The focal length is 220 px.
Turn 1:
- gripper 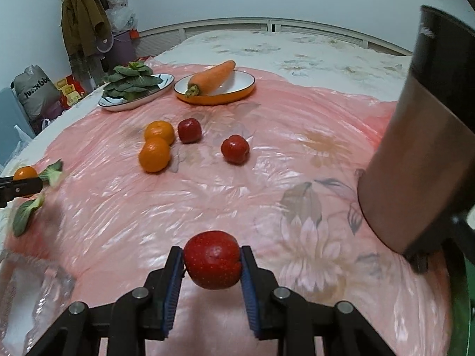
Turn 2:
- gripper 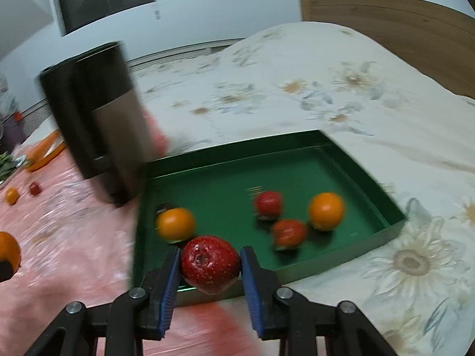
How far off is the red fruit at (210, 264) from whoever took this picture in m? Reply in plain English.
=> I'd say 0.102m.
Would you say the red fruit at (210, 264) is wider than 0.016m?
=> Yes.
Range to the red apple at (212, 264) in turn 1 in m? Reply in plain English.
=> The depth is 0.100m.
